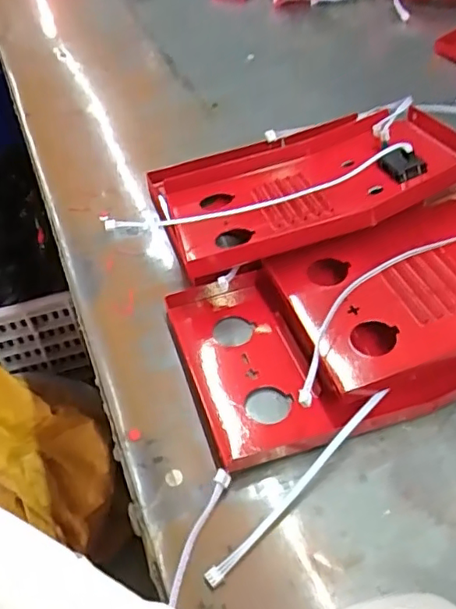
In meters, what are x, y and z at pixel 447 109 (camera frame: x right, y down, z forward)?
(0.222, -0.197, 0.601)

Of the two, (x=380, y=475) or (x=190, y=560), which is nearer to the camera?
(x=190, y=560)

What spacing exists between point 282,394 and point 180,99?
42.3cm

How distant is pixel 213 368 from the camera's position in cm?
41.8

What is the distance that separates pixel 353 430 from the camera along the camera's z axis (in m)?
0.367

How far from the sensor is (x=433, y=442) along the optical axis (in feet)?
1.229

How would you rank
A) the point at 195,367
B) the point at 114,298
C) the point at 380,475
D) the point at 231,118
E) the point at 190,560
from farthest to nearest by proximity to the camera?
the point at 231,118, the point at 114,298, the point at 195,367, the point at 380,475, the point at 190,560

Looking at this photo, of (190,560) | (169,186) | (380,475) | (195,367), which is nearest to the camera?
(190,560)

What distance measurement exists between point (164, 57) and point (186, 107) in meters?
0.129

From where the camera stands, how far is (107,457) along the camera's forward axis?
98.7cm

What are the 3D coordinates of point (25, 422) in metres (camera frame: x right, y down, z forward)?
(-0.362, 0.211, 0.995)

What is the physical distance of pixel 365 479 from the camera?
0.360m

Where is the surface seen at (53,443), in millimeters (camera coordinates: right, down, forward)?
(-310, 246, 991)

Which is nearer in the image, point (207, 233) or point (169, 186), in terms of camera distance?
point (207, 233)

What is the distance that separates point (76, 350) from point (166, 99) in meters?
0.668

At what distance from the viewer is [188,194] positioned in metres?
0.553

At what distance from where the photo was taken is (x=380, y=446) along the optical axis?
0.376m

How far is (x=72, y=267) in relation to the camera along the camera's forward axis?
0.495 meters

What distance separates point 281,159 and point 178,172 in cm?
10.0

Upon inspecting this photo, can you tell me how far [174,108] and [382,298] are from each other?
14.87 inches

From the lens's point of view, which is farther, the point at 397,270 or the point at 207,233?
the point at 207,233

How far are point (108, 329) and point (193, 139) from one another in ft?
0.945

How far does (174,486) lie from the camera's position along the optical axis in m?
0.359
